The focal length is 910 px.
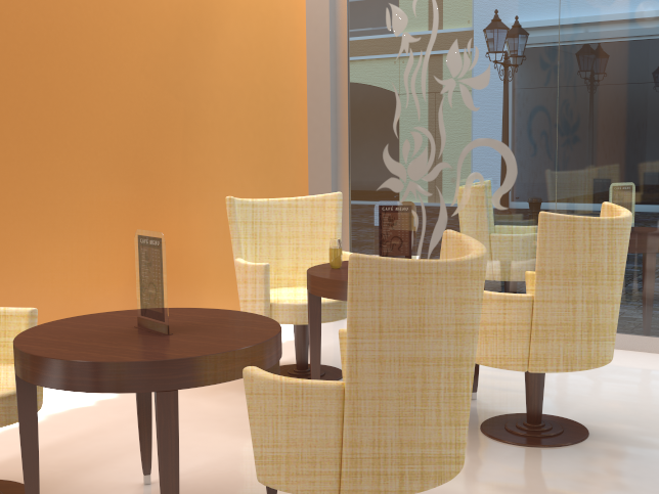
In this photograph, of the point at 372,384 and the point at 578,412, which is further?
the point at 578,412

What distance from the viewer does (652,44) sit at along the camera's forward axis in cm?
539

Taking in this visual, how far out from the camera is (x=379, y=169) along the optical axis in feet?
21.2

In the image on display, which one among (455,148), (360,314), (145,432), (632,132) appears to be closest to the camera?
(360,314)

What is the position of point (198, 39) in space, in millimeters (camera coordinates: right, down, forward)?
(-808, -1276, 5601)

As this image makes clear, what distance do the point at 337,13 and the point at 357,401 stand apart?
15.3ft

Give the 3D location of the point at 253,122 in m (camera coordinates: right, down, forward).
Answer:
(-0.51, -0.84, 6.11)

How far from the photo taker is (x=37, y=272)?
465cm

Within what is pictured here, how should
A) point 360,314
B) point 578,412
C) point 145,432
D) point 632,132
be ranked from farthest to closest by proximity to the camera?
point 632,132 > point 578,412 > point 145,432 > point 360,314

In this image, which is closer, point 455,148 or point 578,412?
point 578,412

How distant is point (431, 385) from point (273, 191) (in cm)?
407

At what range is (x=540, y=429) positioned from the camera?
400 cm

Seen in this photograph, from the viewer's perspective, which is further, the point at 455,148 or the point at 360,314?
the point at 455,148

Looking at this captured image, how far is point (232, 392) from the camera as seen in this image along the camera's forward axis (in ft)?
15.7

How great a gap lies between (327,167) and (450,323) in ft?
14.1

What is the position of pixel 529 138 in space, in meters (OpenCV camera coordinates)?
(1.29, -0.70, 5.85)

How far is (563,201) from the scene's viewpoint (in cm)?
577

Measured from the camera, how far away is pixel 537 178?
19.2 feet

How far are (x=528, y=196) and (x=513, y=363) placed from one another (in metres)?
2.35

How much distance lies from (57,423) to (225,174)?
7.11ft

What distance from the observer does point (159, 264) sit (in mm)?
2966

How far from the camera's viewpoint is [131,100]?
16.9 ft

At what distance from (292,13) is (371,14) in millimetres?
563
